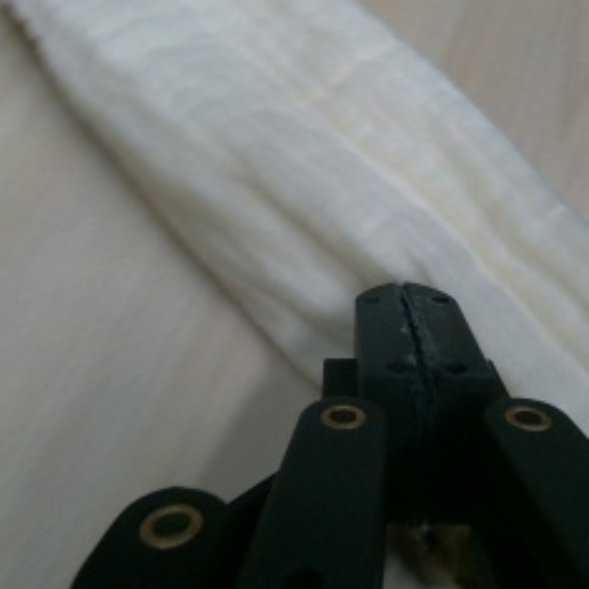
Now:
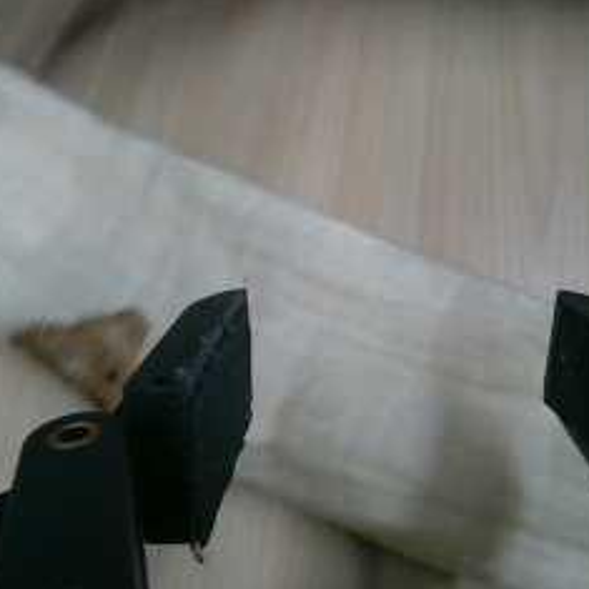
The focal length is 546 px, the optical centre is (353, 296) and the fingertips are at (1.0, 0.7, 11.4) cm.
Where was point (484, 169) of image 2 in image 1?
[525, 37]
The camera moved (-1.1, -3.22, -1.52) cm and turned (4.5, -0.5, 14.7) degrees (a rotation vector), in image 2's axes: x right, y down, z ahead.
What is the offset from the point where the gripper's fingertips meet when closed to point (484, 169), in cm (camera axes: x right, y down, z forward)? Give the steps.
Same point in image 1: (525, 37)
Lens distortion: small
Without the rotation = (525, 37) rotated by (-4.5, 0.5, -14.7) degrees = (460, 53)
Shift in y = 53 - 169 = -116 px
Pixels from centre = 53 - 296 = -243 px
Depth = (focal length · move down - pixels from centre · move ahead) / shift = (546 · (-3.22) - (-243) · (-1.52)) / (-116) = (-1758.12 - 369.36) / (-116) = -2127.48 / (-116) = 18.3 cm
Right of the camera = (x - centre x) · depth / focal length = (484 - 353) · 18.3 / 546 = 4.4 cm
Down from the camera = (y - centre y) · depth / focal length = (169 - 296) · 18.3 / 546 = -4.3 cm
From the fingertips = (right, down, depth) - fingertips = (4.4, -4.3, 18.3) - (1.0, 0.7, 11.4) = (3.4, -5.0, 6.9) cm
Between the fingers? no
